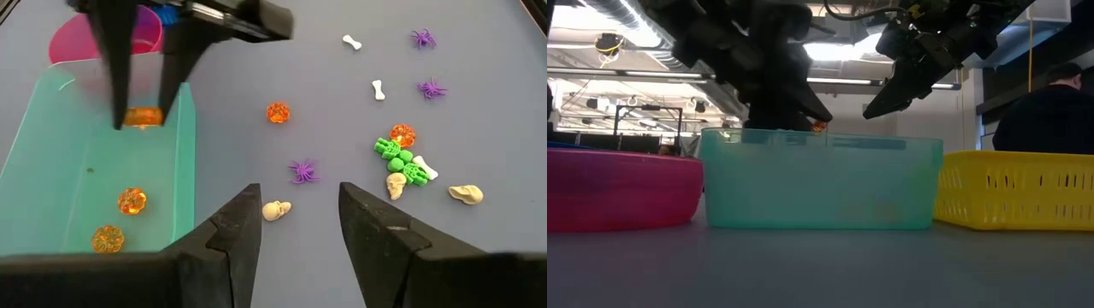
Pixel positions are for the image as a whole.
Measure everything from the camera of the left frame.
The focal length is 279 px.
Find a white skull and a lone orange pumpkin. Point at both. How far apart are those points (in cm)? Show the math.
White skull: pixel (395, 185), depth ≈ 24.0 cm
Lone orange pumpkin: pixel (278, 111), depth ≈ 29.0 cm
Difference in the image plane ≈ 12.3 cm
Depth difference = 29.0 − 24.0 = 5.0 cm
Total distance = √(difference in the image plane² + depth difference²) = √(12.3² + 5.0²) = 13.3 cm
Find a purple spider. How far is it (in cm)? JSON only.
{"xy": [301, 171], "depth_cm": 25.7}
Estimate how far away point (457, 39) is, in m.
0.344
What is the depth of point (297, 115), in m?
0.295
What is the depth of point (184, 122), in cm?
25.7
